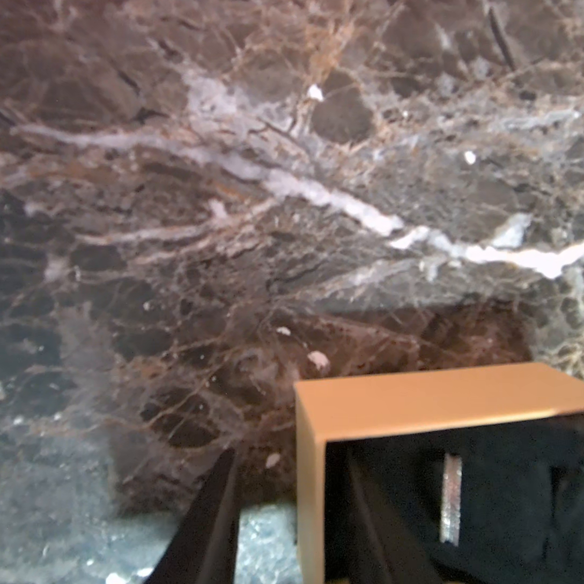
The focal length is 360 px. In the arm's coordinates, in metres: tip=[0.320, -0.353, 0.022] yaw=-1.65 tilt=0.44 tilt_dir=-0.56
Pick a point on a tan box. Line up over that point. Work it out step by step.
Tan box: pixel (359, 407)
Spot straight below the gripper: (287, 467)
Error right in the picture ≈ 0.016 m
Error up in the picture ≈ 0.019 m
Picture right, in the arm's axes = (cos(yaw), sin(yaw)) = (cos(-1.65), sin(-1.65)) = (-0.079, -0.997)
Picture up, in the arm's axes = (-sin(yaw), cos(yaw)) = (0.997, -0.079)
Move = error right · picture right + error up · picture up = 0.016 · (-0.079, -0.997) + 0.019 · (0.997, -0.079) = (0.018, -0.017) m
New position = tip + move = (0.320, -0.353) + (0.018, -0.017) = (0.338, -0.370) m
Length of the move = √(0.018² + (-0.017)²) = 0.025 m
Lined up already (within 0.02 m)? 0.025 ≥ 0.02, so no
